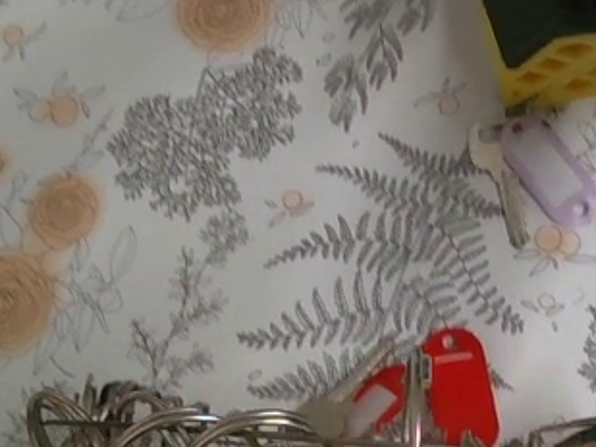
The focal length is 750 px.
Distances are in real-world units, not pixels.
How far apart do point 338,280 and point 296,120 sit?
68 millimetres

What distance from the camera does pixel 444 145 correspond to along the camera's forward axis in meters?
0.29

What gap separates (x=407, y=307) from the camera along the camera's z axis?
0.916 feet

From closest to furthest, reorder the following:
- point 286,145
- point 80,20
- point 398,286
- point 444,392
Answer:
point 444,392
point 398,286
point 286,145
point 80,20

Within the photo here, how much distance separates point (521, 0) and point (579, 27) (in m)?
0.02

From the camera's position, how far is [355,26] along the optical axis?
0.31 m

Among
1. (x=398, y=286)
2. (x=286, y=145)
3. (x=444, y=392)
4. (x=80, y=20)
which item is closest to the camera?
(x=444, y=392)

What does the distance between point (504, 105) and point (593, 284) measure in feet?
0.26

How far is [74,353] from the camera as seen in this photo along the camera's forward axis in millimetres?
291

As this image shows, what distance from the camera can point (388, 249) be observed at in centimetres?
28.6

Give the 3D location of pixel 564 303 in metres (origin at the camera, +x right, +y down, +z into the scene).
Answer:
(0.100, 0.030, 0.271)

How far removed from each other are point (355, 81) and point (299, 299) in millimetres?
92

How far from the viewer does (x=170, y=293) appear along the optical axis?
0.961 ft

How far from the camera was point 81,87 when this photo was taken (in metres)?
0.32

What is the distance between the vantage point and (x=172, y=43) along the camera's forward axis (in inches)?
12.70

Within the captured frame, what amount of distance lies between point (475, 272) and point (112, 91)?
16.5cm

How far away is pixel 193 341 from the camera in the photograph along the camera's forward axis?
286 millimetres

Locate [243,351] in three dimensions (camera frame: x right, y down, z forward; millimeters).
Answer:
(-19, 48, 283)

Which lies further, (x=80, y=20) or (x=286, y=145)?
(x=80, y=20)

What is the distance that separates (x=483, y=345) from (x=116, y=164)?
0.16m

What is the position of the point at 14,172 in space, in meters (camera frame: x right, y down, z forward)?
(-0.112, -0.020, 0.315)

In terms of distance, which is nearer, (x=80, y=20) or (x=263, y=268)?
(x=263, y=268)
